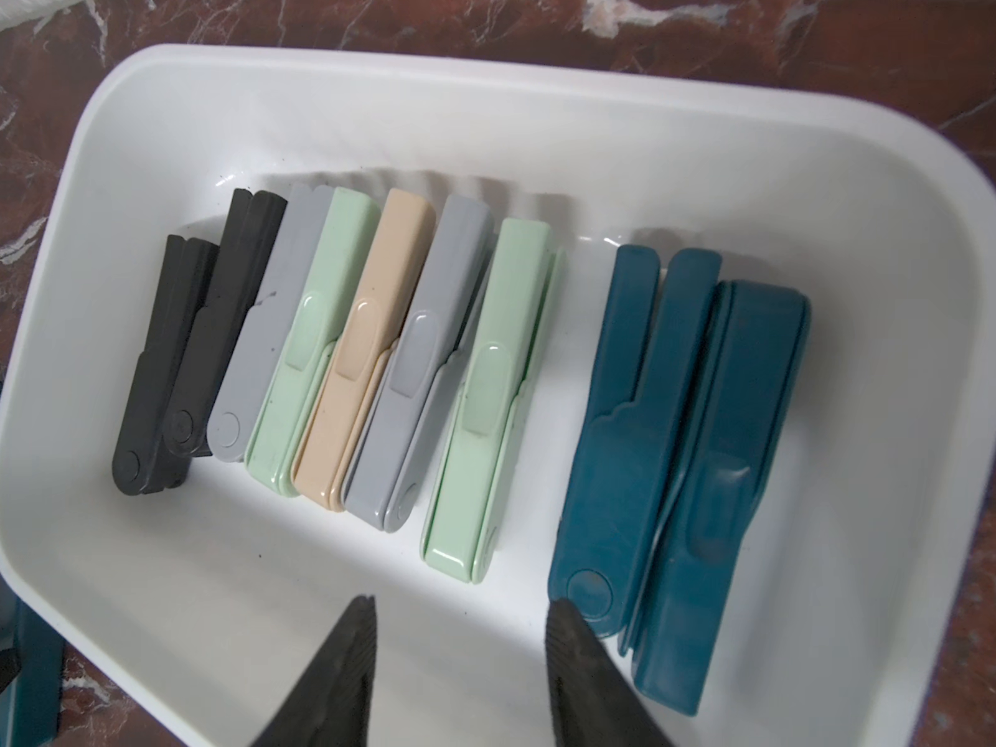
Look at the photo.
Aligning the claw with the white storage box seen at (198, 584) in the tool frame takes 5.3 inches to the left and 4.0 inches down.
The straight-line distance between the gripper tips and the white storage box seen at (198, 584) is 7.5 inches.
